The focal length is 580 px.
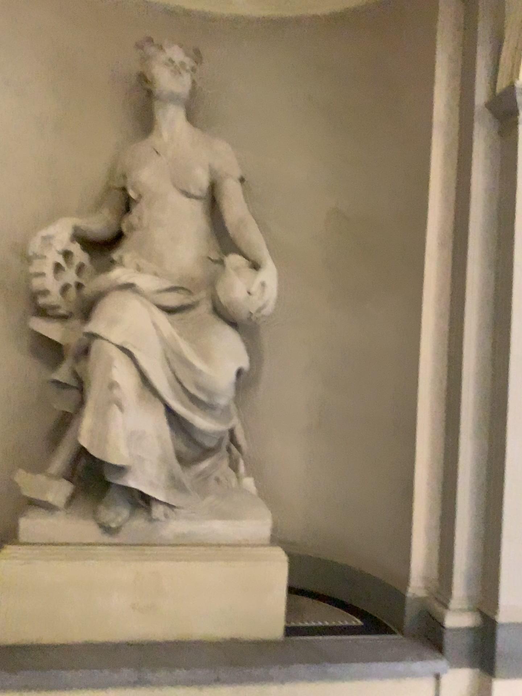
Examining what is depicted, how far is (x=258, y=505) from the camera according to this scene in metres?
3.54

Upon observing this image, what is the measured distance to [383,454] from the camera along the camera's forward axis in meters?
3.84

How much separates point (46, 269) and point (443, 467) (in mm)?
2662

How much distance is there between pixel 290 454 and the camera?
4246 mm

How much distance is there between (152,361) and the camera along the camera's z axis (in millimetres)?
3021

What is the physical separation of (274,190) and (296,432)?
183cm

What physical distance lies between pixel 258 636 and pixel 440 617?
3.44ft

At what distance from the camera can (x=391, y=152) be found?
3.98 m

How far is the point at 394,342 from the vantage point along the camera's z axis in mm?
3855

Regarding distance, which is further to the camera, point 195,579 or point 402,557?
point 402,557

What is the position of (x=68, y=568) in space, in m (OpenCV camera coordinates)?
(-1.03, 1.18, 3.08)

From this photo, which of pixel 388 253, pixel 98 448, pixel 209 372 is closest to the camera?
pixel 98 448

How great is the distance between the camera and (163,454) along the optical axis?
3182 millimetres

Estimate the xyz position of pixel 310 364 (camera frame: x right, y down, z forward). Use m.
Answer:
(0.35, 0.13, 4.24)

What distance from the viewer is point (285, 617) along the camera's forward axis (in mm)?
3521

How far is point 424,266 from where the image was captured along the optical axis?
3564 millimetres

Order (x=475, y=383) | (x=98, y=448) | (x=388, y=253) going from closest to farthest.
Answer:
1. (x=98, y=448)
2. (x=475, y=383)
3. (x=388, y=253)

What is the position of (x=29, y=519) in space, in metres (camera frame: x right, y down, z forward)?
(-1.26, 0.94, 3.14)

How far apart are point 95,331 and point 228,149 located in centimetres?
171

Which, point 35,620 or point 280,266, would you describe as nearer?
point 35,620

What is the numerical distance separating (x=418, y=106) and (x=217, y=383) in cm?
233

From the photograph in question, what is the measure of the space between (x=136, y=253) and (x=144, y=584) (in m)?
1.97

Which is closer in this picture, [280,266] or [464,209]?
[464,209]
